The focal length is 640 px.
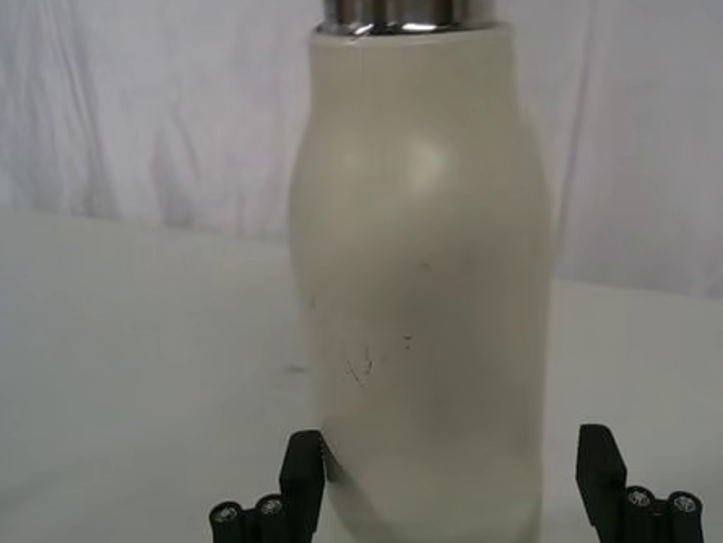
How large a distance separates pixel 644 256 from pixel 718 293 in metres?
0.06

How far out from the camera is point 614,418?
327 millimetres

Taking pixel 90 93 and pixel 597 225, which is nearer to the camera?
pixel 597 225

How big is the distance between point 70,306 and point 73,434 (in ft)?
0.58

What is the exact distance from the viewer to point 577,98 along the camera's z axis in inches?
18.02

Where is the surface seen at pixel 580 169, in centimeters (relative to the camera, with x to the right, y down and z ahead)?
(17.0, -7.9, 48.0)

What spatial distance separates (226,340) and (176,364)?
37mm

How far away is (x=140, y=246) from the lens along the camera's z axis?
62.2 cm

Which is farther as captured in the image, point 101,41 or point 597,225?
point 101,41

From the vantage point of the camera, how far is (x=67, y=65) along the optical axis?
691 mm

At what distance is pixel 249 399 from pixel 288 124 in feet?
0.98

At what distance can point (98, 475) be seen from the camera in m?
0.34

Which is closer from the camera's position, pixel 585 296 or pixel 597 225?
pixel 585 296

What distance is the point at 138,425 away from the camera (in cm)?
37.1

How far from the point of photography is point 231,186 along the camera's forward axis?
65.5cm

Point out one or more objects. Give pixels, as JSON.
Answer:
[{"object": "thermos", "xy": [421, 312]}]

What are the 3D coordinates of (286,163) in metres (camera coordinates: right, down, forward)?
(-0.069, -0.103, 0.611)

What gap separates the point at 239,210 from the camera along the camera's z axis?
662mm
